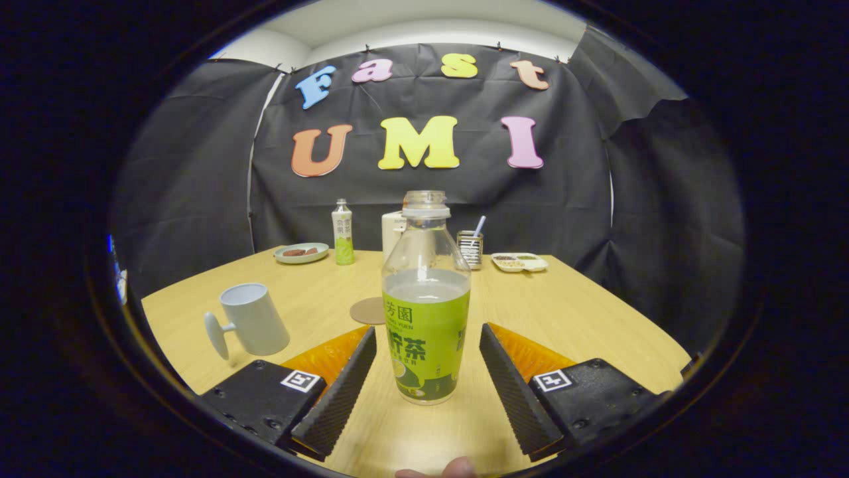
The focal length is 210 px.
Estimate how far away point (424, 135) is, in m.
0.779
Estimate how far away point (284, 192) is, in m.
0.832
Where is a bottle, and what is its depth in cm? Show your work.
Position in the image: (426, 273)
Endpoints: (383, 297), (469, 297)
Size in the image = 469 - 383 = 86 px
Physical size ≈ 5.4 cm
Depth = focal length * physical size / size in the image = 210 * 5.4 / 86 = 13.2 cm
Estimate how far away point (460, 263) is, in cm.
13.7
